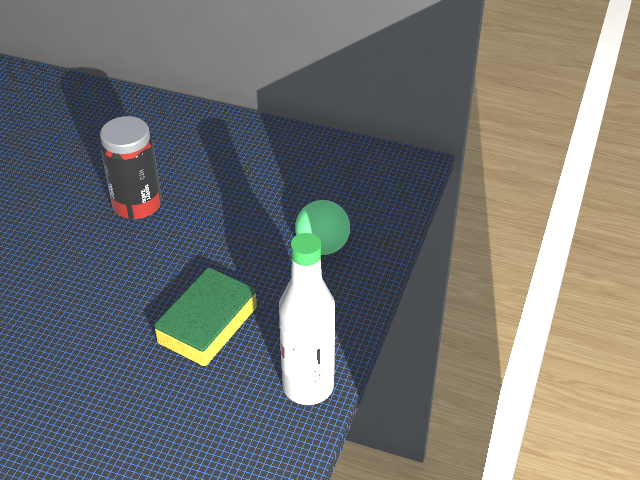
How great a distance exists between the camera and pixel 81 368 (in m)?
1.189

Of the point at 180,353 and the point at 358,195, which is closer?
the point at 180,353

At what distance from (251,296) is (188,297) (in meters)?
0.076

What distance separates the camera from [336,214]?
1.279m

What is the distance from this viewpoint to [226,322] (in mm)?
1195

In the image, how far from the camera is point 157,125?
1.511m

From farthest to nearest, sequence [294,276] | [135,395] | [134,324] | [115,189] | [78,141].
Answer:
[78,141]
[115,189]
[134,324]
[135,395]
[294,276]

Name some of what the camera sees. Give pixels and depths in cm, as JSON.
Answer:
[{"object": "jar", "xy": [130, 167], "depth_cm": 129.6}, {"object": "bottle", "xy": [307, 326], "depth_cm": 105.4}]

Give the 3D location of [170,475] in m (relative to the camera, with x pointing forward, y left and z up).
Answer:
(1.087, 0.161, -0.253)

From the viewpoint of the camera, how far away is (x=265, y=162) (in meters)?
1.451

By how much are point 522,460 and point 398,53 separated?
1012 mm

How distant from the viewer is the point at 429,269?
5.436ft

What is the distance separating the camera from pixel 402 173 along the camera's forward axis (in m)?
1.433

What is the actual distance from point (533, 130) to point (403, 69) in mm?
1475

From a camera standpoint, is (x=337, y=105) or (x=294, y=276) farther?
(x=337, y=105)

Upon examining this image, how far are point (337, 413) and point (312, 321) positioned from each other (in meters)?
0.147

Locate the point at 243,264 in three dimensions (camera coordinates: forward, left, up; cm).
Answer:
(130.8, 9.9, -3.2)

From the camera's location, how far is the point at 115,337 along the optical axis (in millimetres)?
1223
